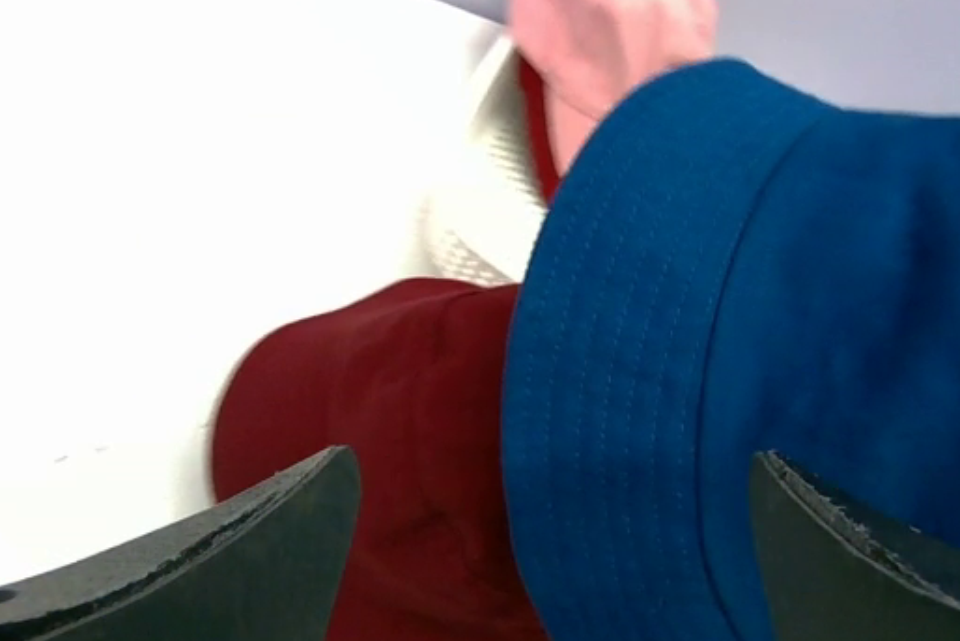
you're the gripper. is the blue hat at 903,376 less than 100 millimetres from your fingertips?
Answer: yes
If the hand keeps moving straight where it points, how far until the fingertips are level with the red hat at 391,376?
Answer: 101 millimetres
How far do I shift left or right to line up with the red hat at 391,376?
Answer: 71 millimetres left
